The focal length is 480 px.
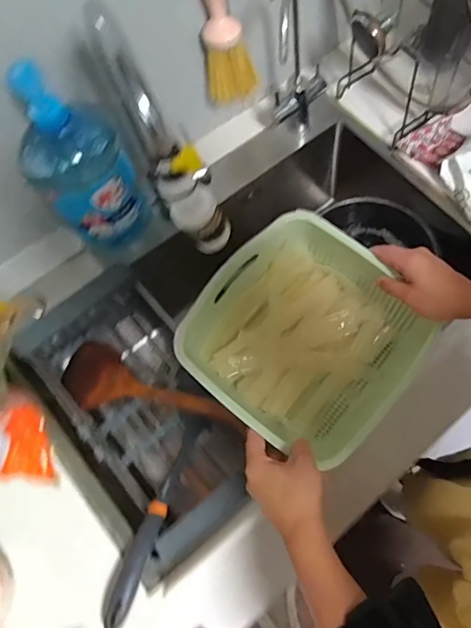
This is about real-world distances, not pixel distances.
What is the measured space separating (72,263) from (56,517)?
1.172 feet

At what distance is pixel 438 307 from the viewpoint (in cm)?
47.6

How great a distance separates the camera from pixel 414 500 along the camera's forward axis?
622 millimetres

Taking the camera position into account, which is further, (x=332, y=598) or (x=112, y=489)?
(x=112, y=489)

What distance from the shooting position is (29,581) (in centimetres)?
62.2

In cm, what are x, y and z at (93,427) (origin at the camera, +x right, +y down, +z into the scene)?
(-19.3, 16.3, 71.0)

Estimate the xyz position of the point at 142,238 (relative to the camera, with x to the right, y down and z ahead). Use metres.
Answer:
(-0.133, -0.113, 0.770)

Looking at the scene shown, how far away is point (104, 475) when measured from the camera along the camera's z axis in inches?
25.20

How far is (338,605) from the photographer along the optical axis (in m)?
0.35

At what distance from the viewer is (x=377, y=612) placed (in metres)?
0.36

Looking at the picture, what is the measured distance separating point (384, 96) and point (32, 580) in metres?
0.88

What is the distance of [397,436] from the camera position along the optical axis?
0.65 m

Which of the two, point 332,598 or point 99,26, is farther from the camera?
point 99,26

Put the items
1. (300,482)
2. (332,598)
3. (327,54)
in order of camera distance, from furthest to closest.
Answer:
(327,54) > (300,482) > (332,598)

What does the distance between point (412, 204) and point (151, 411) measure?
1.753 ft

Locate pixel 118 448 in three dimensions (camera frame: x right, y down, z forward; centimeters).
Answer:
(-16.1, 19.5, 71.4)

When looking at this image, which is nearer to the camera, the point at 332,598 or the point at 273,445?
the point at 332,598

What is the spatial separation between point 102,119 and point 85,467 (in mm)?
433

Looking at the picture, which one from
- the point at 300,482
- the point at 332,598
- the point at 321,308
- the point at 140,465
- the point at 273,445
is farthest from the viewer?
the point at 140,465

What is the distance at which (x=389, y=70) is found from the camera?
2.583 ft

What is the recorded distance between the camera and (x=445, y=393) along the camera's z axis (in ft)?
2.04

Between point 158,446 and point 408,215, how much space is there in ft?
1.80

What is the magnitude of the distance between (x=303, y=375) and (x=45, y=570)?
41.1 cm
